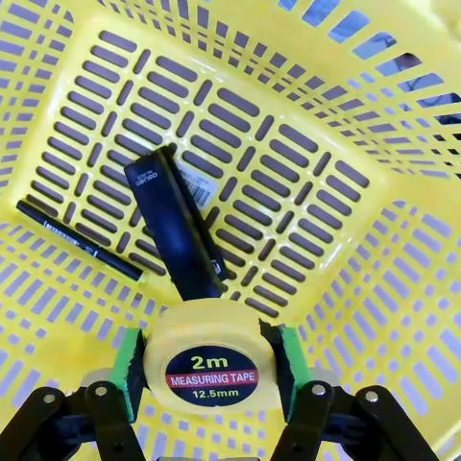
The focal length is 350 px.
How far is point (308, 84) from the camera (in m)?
0.184
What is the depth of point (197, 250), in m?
0.236
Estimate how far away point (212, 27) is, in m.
0.169
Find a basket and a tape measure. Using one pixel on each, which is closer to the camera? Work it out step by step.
Basket: at (380, 268), depth ≈ 23.0 cm
Tape measure: at (209, 360), depth ≈ 12.3 cm
Depths: 12.3 < 23.0
Closer to the camera: tape measure
